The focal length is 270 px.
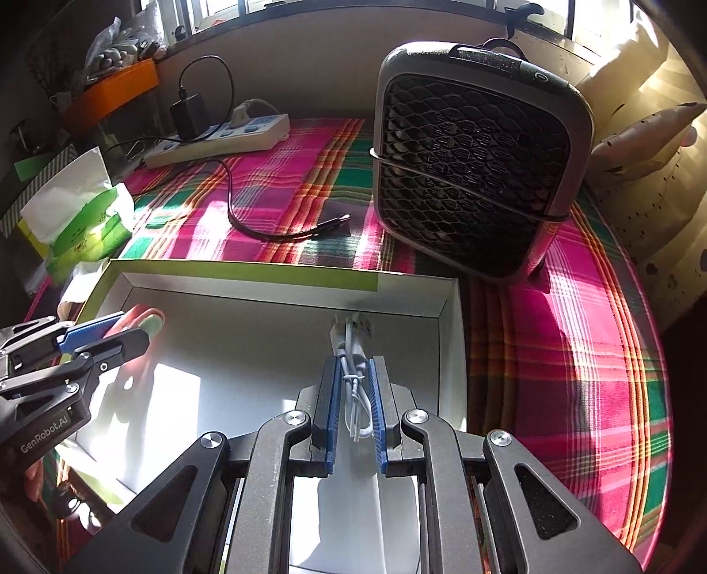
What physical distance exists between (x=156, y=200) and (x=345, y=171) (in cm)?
23.5

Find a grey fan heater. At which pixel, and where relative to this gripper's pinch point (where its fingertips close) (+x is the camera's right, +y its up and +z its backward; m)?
[477,164], offset (0.059, 0.099, 0.022)

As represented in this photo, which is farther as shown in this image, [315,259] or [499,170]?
[315,259]

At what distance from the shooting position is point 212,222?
0.212 metres

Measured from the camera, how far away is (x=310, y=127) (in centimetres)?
33.3

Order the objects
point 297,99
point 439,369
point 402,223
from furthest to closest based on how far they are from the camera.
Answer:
point 297,99
point 402,223
point 439,369

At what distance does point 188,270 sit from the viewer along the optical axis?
148 mm

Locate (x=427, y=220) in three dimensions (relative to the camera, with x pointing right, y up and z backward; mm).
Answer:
(43, 43, -146)

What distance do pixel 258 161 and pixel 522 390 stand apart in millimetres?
329

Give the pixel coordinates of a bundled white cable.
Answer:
(351, 353)

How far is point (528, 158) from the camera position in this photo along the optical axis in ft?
0.292

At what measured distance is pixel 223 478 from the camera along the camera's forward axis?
5.4cm

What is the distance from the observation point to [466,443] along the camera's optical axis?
0.216 ft

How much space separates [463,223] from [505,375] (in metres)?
0.086

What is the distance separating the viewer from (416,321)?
14.6 cm

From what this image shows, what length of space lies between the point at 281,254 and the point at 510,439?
170 mm

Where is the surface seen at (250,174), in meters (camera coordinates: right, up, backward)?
(-0.108, 0.131, -0.258)

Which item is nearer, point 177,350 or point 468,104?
point 468,104

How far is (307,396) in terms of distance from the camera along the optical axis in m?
0.090
